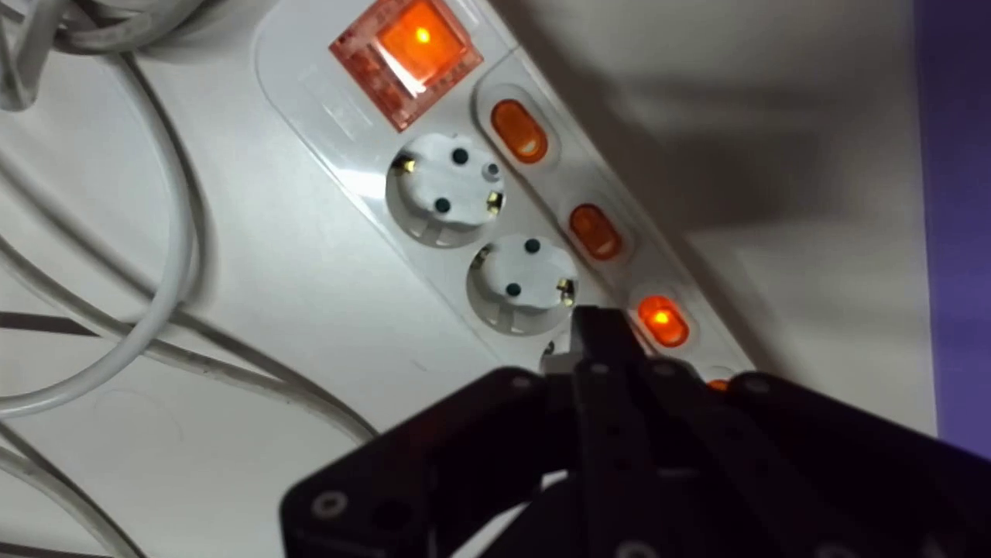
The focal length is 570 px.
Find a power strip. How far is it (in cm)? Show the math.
Position in the image: (476, 129)
Endpoints: (410, 271), (582, 130)
Span in pixels = √((582 − 410)² + (271 − 130)²) = 222 px
True span ≈ 7.5 cm
Depth = focal length × true span / span in pixels = 570 × 7.5 / 222 = 19.3 cm
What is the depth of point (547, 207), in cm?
19.1
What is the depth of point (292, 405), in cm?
26.6
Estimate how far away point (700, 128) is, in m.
0.211
